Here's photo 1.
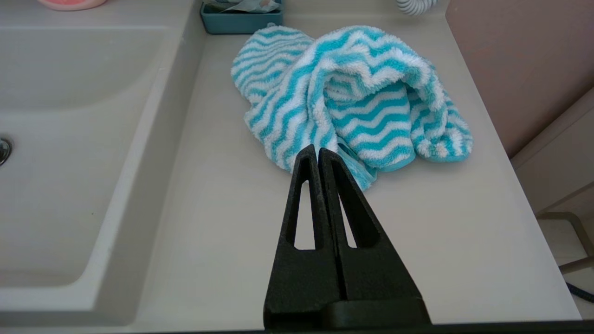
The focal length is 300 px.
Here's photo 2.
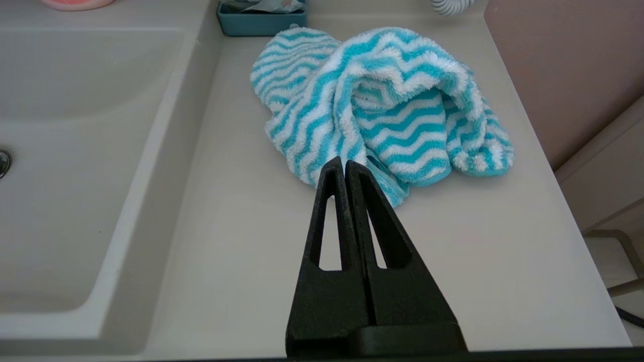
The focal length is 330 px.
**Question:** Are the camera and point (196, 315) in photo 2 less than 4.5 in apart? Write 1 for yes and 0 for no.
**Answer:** 0

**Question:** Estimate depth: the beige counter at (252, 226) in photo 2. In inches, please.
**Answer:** 11.6 in.

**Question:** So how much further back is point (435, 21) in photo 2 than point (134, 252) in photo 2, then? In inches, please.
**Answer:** 7.3 in.

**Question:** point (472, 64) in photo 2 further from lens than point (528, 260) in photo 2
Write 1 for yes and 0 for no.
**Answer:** 1

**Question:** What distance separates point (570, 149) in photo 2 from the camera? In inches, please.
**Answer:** 26.0 in.

